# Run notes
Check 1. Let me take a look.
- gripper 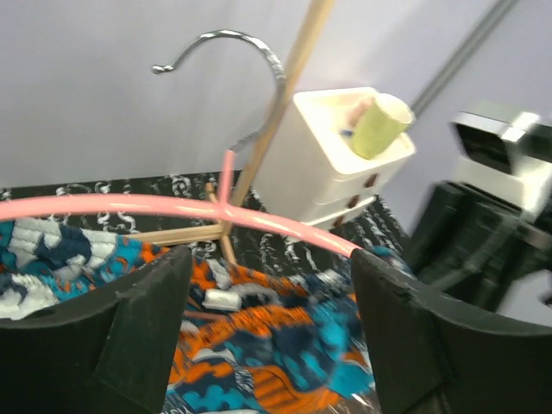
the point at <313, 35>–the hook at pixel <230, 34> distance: 217 mm
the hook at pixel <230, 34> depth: 552 mm
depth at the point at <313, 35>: 392 mm
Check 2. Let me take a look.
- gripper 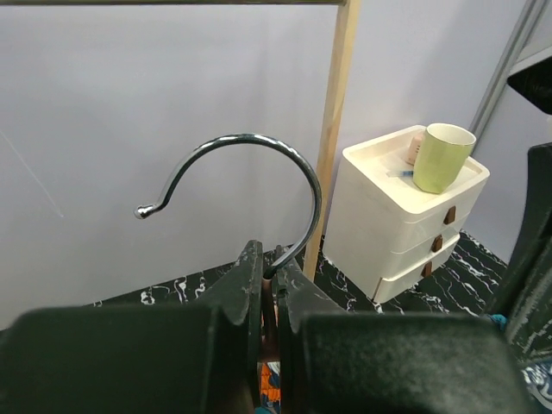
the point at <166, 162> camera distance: 568 mm
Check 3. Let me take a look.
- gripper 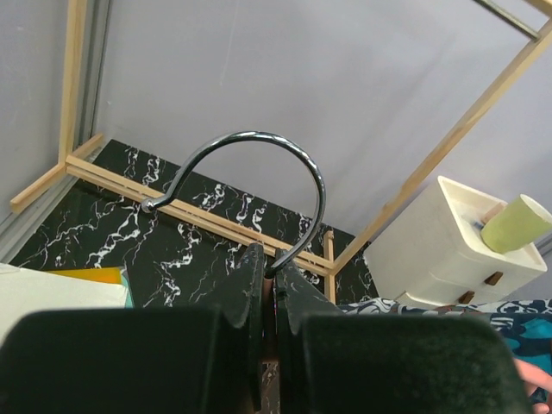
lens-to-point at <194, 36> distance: 620 mm
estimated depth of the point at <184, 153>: 795 mm
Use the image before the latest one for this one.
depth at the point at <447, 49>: 694 mm
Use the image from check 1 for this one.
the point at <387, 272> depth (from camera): 114 mm
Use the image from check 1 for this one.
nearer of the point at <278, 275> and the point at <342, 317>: the point at <342, 317>
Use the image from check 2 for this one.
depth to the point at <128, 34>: 436 mm
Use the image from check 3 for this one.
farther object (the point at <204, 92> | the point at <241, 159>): the point at <241, 159>
